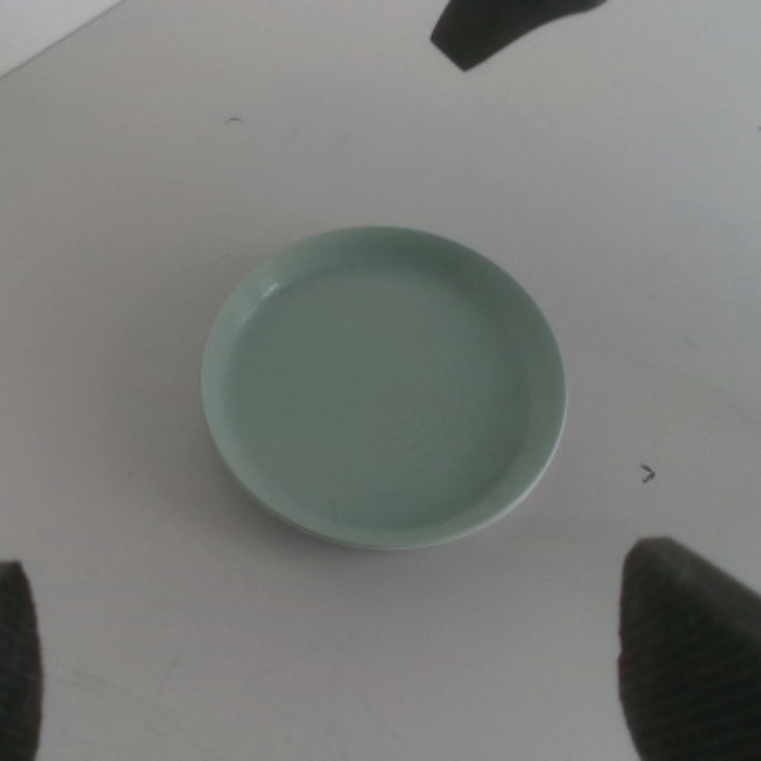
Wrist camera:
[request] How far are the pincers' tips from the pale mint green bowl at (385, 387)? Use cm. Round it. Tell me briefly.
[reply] About 41 centimetres straight-line.
